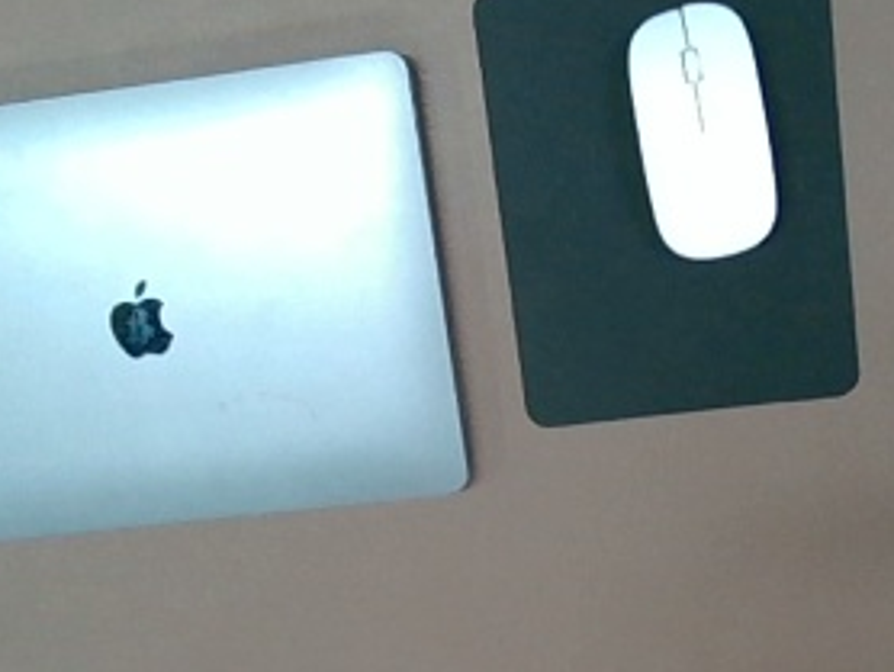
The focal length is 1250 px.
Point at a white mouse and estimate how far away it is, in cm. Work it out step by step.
Pixel: (699, 94)
Opposite edges: (681, 8), (725, 255)
Size in the image = √((725 - 681)² + (255 - 8)²) = 251 px
Real size ≈ 11.2 cm
Distance = focal length × real size / size in the image = 1250 × 11.2 / 251 = 55.8 cm
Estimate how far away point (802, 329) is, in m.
0.607
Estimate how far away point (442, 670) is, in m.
0.658
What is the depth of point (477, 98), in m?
0.588
